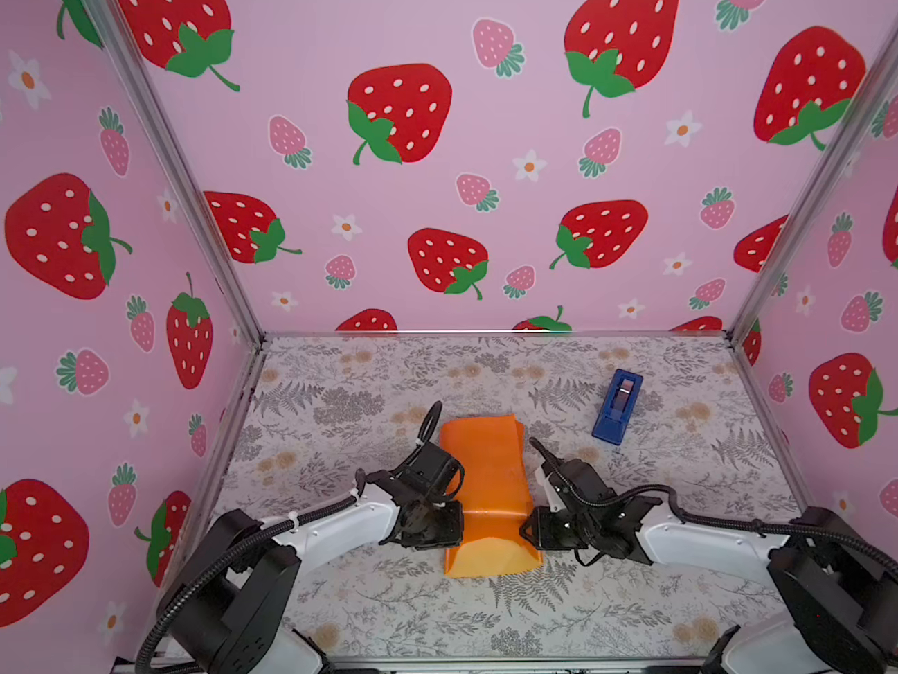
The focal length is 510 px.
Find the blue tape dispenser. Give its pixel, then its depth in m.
(611, 423), 1.010 m
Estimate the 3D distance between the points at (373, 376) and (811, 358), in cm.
89.0
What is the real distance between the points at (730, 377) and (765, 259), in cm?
27.1
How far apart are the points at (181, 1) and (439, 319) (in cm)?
73.1
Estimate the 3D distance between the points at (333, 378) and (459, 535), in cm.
53.9
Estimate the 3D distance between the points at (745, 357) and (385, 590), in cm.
101.0
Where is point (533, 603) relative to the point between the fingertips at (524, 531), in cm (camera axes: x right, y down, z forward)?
1.0, 10.7, -4.5
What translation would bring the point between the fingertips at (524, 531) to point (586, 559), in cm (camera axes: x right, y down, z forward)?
10.8, 4.8, -0.2
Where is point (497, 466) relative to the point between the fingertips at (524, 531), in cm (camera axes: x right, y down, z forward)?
-4.6, -11.0, 2.8
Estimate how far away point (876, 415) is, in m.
0.84
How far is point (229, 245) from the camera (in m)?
1.08
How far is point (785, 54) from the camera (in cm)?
81.3
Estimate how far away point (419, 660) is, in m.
0.80
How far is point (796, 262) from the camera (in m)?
1.07
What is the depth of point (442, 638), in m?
0.81
